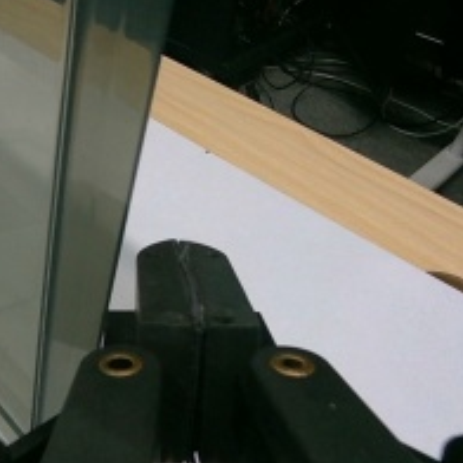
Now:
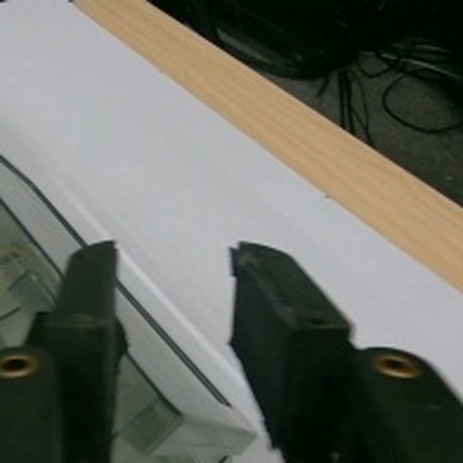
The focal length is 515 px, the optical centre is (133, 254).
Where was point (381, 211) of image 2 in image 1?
[282, 171]
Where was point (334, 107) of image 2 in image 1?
hidden
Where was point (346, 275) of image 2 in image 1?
[237, 241]
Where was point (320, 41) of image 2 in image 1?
[223, 55]
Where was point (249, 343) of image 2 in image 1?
on the gripper
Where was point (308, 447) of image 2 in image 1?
on the gripper
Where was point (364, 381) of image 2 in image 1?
on the gripper
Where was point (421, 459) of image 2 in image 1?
on the gripper
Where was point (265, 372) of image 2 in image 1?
on the gripper
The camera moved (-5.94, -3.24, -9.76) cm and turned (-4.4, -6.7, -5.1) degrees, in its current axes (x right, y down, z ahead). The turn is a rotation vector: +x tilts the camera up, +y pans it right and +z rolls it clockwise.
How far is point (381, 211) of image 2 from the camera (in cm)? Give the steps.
Same point in image 1: (282, 171)
Lens distortion: small
Without the rotation = (282, 171) rotated by (4.4, 6.7, 5.1) degrees = (362, 143)
Shift in y = 143 − 211 = -68 px
Pixels from centre = 143 − 254 = -111 px
Depth = (focal length × move down − pixels from centre × move ahead) / shift = (515 × (-3.24) − (-111) × (-9.76)) / (-68) = (-1668.6 − 1083.36) / (-68) = -2751.96 / (-68) = 40.5 cm
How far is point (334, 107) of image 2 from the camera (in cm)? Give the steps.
Same point in image 1: hidden, so can't triangulate
Depth ≈ 151.4 cm
